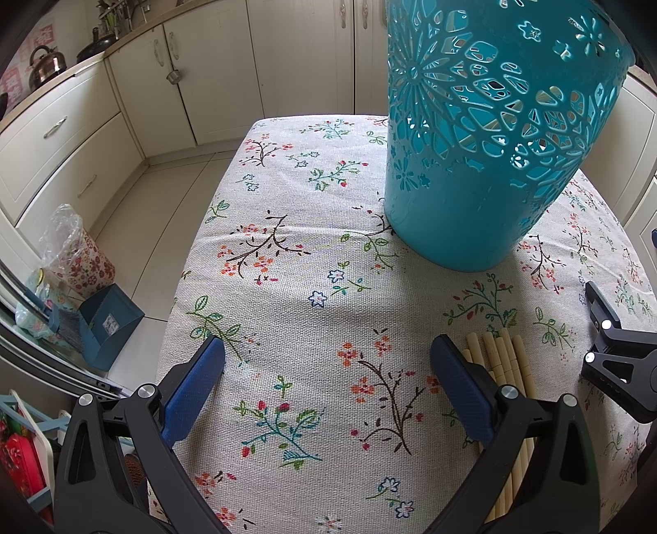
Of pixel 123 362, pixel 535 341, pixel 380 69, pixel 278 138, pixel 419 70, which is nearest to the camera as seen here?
pixel 419 70

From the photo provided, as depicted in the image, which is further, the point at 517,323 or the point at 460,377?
the point at 517,323

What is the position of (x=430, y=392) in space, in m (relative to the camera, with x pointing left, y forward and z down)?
(-0.048, 0.099, 0.058)

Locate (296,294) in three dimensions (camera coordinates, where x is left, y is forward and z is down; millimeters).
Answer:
(15, 130, 14)

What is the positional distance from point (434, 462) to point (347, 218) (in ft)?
0.480

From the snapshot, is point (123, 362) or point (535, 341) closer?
point (535, 341)

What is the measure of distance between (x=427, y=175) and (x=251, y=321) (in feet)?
0.360

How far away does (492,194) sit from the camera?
0.084 m

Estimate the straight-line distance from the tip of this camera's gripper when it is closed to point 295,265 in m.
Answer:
0.041

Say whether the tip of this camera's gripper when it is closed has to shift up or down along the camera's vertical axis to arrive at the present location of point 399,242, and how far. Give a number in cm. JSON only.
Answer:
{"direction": "up", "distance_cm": 5.0}

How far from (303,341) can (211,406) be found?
0.182 feet

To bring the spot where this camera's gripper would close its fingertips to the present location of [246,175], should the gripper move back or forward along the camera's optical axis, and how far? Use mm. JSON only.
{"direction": "forward", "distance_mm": 58}

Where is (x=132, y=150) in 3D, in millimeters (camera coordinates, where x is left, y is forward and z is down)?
(988, 905, -595)

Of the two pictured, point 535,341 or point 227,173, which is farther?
point 227,173

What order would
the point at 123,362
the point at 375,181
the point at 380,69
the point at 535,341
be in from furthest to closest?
1. the point at 380,69
2. the point at 123,362
3. the point at 375,181
4. the point at 535,341

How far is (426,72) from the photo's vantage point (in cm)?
6.7

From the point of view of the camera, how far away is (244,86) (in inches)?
29.90

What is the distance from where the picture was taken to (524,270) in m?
0.133

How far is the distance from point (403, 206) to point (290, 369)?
103 millimetres

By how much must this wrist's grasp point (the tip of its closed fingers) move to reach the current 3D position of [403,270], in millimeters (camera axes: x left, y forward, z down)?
(-43, 7, -33)

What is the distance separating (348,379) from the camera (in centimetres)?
10.5

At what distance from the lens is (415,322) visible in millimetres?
119

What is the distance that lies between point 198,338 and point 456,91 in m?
0.156

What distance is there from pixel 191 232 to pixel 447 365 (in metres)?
0.847

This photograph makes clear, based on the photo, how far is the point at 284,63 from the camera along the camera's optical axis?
2.243ft

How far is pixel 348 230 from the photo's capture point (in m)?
0.155

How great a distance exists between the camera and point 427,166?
9.9 cm
